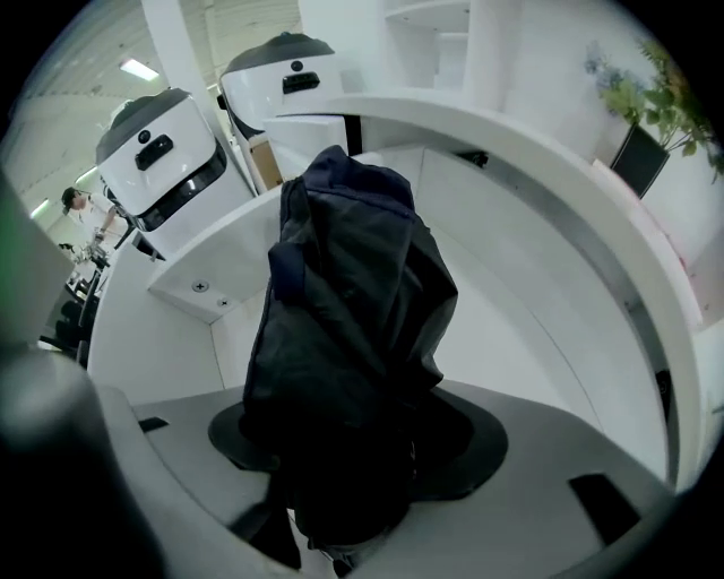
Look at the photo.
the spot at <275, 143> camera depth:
300 millimetres
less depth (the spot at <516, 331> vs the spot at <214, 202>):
the spot at <516, 331>
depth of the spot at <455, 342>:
143 millimetres
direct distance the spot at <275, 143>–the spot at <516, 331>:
554 millimetres
